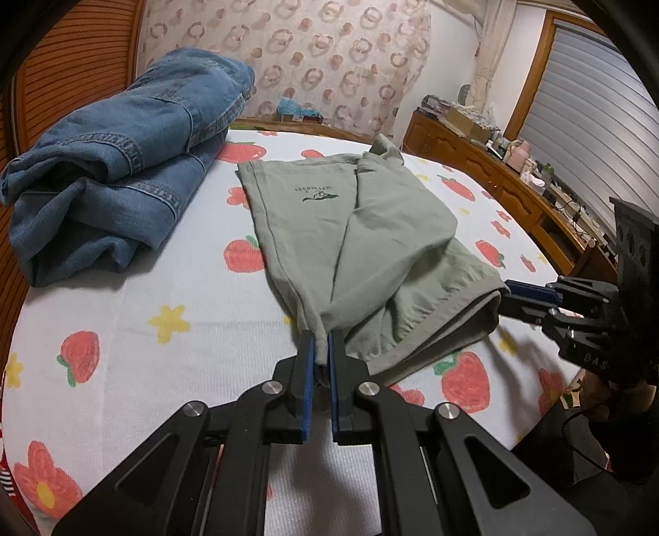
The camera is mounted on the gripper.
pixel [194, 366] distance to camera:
11.5 centimetres.
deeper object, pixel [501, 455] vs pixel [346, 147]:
Pixel [346, 147].
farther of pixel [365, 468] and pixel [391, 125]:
Pixel [391, 125].
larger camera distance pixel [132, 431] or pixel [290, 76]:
Pixel [290, 76].
